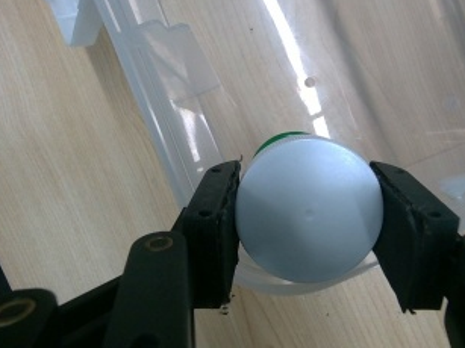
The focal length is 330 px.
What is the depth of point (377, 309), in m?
0.211
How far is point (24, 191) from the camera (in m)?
0.201
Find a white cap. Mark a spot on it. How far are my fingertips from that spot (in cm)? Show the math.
Where the fingertips would meet: pixel (301, 185), depth ≈ 11.2 cm
White cap: pixel (309, 197), depth ≈ 8.2 cm
Forward = object depth - fingertip depth = 8.2 - 11.2 = -3.0 cm
Right of the fingertips ≈ 0.0 cm
Down from the fingertips ≈ 0.1 cm
Total distance = sqrt(forward^2 + right^2 + down^2) = sqrt((-3.0)^2 + 0.0^2 + 0.1^2) = 3.0 cm
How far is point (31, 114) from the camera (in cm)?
20.0
